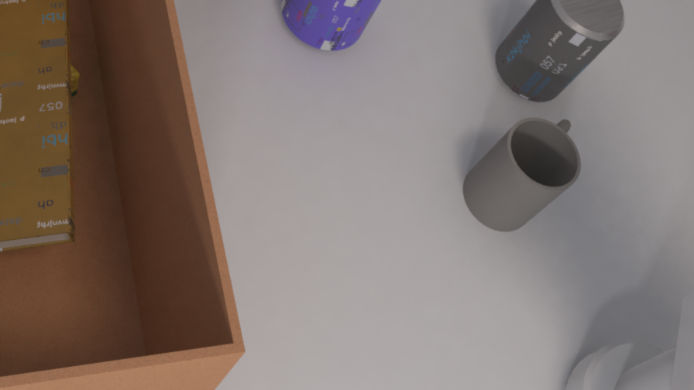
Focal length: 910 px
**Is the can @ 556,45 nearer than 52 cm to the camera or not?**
No

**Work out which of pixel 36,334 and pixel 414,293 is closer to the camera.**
Pixel 36,334

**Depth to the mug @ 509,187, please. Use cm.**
73.3 cm

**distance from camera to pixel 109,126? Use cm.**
69.8 cm

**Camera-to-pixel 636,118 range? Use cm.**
90.3 cm

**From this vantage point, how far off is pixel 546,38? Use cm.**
79.5 cm

